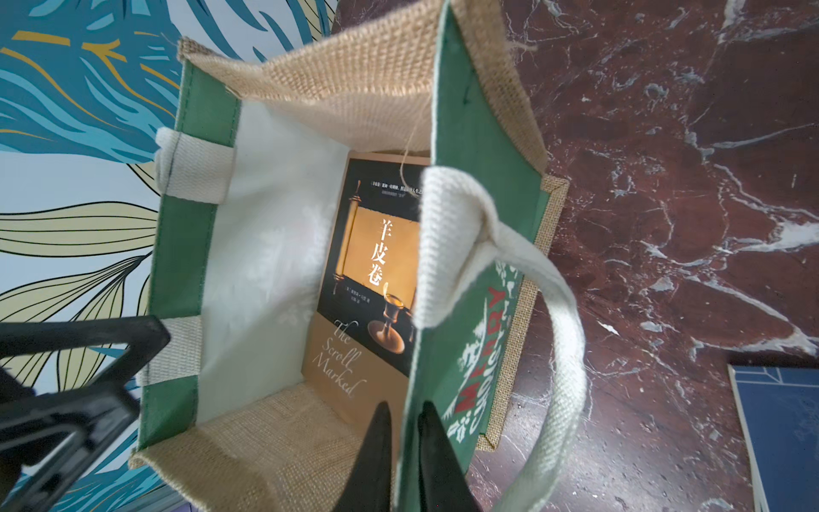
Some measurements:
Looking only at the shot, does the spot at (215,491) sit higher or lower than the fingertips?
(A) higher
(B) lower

(B) lower

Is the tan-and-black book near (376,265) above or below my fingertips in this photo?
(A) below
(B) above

(B) above

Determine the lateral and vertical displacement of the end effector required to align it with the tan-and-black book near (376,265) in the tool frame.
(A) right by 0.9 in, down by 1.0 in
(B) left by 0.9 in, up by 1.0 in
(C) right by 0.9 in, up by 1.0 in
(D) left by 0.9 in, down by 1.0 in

(D) left by 0.9 in, down by 1.0 in

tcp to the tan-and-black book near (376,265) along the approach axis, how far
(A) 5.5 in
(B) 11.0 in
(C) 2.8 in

(A) 5.5 in

